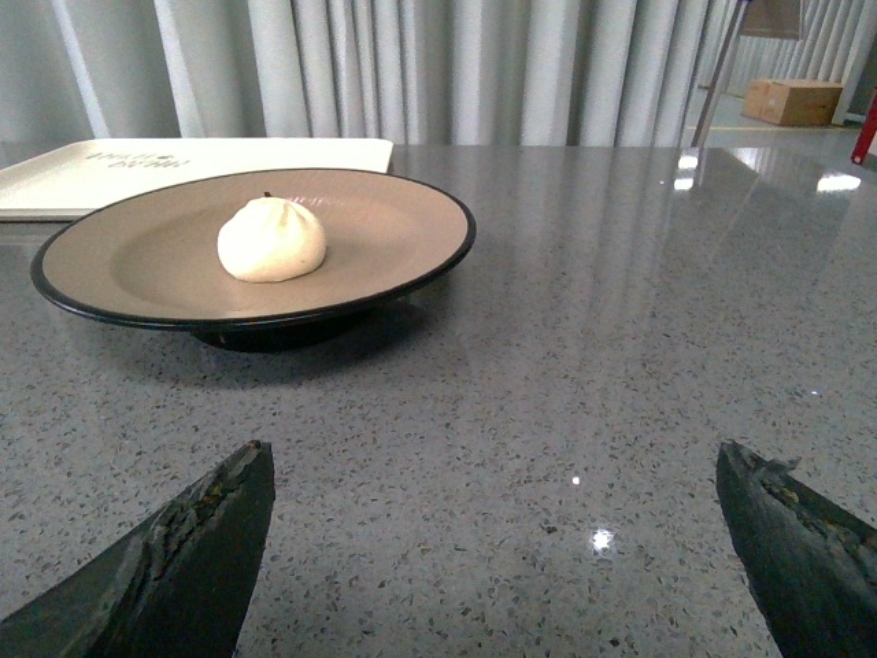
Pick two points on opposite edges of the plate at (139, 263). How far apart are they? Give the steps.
Real size ≈ 21.4 cm
Edges: (53, 302), (459, 202)
Size in pixels = √((459 − 53)² + (302 − 202)²) = 418 px
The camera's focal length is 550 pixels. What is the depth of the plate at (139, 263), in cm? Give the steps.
Distance from the camera = focal length × real size / size in pixels = 550 × 21.4 / 418 = 28.2 cm
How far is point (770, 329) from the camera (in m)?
0.30
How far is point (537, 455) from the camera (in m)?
0.22
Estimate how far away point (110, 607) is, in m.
0.06
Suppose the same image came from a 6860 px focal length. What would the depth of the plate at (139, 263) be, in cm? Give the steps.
Distance from the camera = focal length × real size / size in pixels = 6860 × 21.4 / 418 = 351.2 cm
